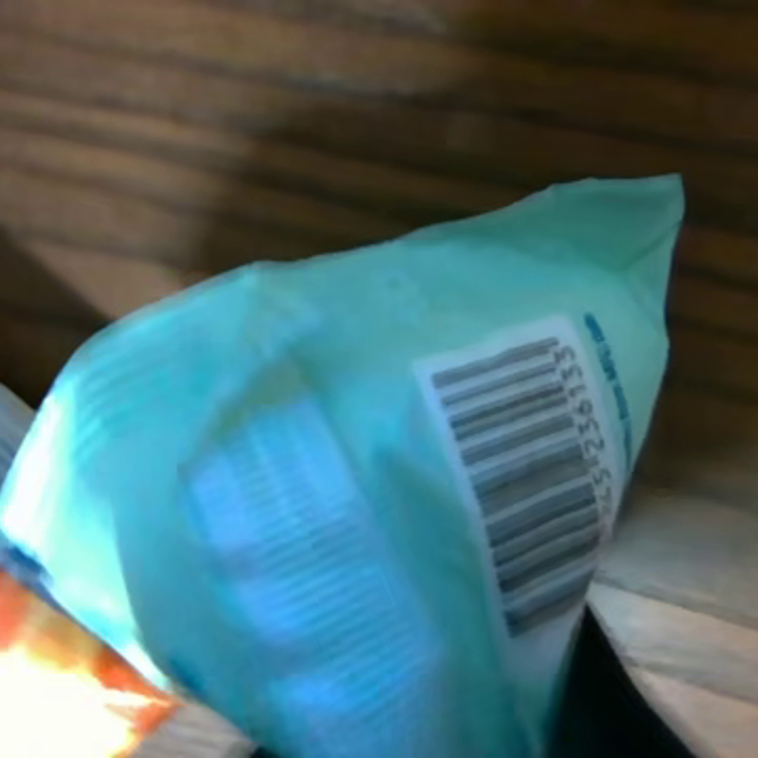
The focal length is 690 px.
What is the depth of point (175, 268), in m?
0.09
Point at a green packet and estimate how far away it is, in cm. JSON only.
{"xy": [308, 504], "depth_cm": 5.3}
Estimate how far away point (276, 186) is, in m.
0.08
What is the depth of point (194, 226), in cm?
8.8
